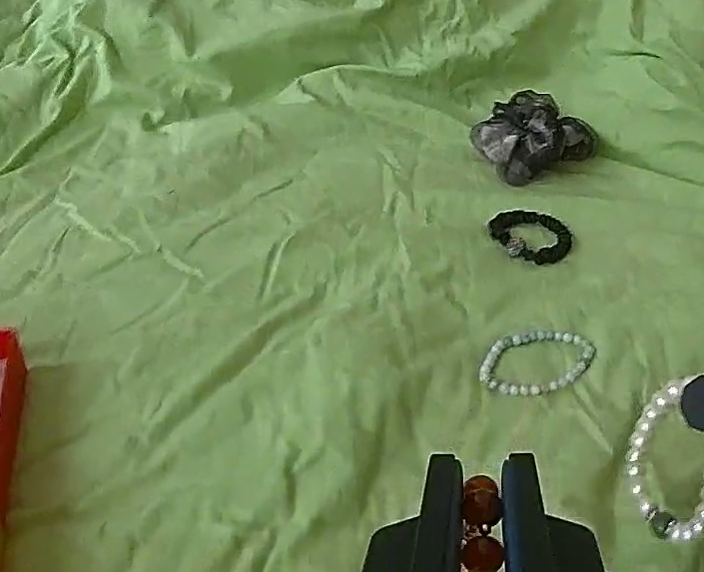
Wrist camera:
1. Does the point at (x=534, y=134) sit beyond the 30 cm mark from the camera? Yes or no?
yes
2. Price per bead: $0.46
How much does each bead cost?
Each bead costs $0.46.
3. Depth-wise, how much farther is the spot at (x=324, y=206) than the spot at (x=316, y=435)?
roughly 15.9 cm
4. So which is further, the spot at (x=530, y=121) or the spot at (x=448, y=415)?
the spot at (x=530, y=121)
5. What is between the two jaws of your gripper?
Reddish-brown beads
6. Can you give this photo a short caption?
A black gripper holds brown beads above a wrinkled green cloth with bracelets and a dark scrunchie laid out on it.
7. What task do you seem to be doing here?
You seem to be picking up or moving beaded jewellery on a green cloth.
